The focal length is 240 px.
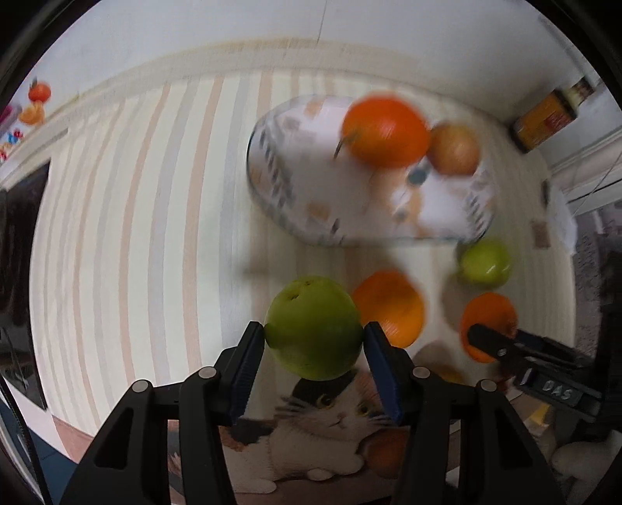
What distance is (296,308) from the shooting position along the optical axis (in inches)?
4.15

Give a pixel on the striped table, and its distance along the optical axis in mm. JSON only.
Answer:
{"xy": [148, 218], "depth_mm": 187}

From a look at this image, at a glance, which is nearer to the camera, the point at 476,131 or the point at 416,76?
the point at 416,76

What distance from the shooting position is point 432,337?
20.5 centimetres

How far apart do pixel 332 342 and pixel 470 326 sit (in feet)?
0.403

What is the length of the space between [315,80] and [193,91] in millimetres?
156

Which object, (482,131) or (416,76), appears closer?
(416,76)

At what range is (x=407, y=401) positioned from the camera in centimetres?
6.2

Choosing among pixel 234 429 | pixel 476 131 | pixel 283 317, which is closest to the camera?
pixel 283 317

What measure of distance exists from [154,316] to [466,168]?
328 mm

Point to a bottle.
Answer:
(544, 121)

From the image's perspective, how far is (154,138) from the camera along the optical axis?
0.199 meters

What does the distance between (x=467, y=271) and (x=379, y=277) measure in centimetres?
10.5

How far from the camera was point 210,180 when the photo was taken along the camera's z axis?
0.658ft

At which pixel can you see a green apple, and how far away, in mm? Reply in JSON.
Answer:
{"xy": [314, 328], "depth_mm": 101}

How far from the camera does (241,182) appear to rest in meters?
0.204

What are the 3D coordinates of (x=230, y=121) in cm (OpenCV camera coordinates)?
(-8.8, -15.4, 21.3)

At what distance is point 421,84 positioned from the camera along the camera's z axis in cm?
24.8

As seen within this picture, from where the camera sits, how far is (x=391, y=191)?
21.5 centimetres

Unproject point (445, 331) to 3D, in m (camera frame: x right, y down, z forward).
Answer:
(0.135, 0.069, 0.208)
